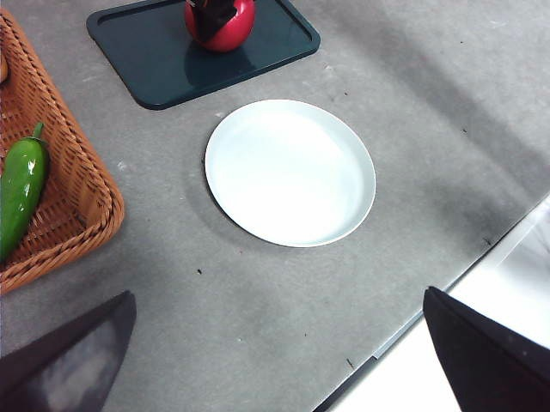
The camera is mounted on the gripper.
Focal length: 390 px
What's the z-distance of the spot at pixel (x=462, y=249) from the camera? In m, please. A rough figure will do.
0.43 metres.
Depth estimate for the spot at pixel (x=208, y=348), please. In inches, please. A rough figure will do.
13 inches.
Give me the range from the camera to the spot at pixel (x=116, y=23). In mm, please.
483 millimetres.
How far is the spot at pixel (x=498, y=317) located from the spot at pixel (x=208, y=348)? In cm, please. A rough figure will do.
29 centimetres.
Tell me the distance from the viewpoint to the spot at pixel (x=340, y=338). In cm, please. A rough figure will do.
36 centimetres.
